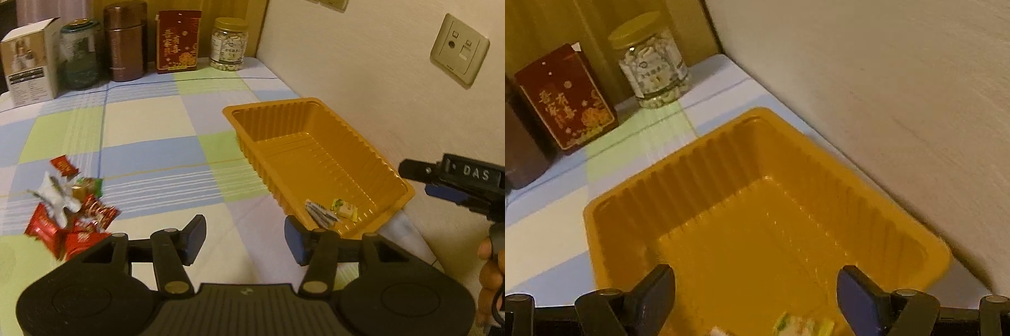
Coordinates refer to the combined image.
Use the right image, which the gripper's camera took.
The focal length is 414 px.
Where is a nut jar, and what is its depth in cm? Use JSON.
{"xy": [649, 58], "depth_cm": 61.2}
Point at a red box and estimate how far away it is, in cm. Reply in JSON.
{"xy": [564, 103], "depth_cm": 60.2}
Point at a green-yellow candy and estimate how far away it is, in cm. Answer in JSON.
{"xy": [800, 330], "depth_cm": 27.6}
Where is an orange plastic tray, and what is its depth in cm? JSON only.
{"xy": [900, 218], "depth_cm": 25.8}
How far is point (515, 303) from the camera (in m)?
0.078
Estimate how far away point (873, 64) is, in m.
0.285
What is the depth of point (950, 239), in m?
0.294
